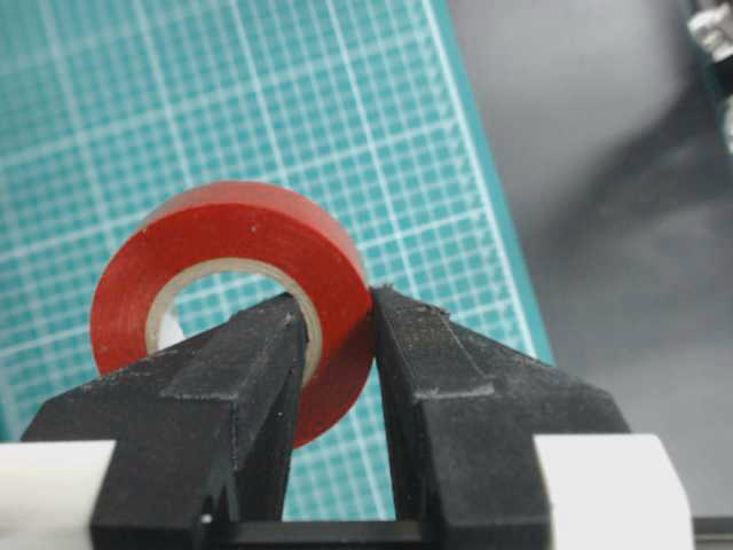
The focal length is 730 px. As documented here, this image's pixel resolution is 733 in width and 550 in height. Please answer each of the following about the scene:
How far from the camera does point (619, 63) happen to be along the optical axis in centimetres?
38.8

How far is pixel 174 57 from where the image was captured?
0.398m

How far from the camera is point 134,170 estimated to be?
0.398 metres

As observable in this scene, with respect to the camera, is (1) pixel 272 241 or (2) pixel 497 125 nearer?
(1) pixel 272 241

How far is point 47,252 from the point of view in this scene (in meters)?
0.400

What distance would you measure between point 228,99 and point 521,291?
18.9cm

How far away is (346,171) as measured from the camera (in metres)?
0.392

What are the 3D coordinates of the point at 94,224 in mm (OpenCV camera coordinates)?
(-141, -25, 398)

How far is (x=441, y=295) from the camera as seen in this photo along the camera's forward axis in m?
0.387

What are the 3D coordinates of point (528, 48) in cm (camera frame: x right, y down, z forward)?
(9.5, -11.9, 39.1)

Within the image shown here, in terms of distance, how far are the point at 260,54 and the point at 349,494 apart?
0.242 m

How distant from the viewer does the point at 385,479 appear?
0.388m

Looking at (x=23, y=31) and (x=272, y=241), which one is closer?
(x=272, y=241)

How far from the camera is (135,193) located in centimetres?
39.7

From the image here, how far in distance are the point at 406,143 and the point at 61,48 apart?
0.198 m

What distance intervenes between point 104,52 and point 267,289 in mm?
159

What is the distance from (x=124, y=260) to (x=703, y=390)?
0.337m

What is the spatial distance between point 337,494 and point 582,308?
0.537 ft

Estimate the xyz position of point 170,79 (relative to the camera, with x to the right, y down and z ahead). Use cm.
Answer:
(-10.0, -10.4, 39.8)

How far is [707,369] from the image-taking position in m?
0.383
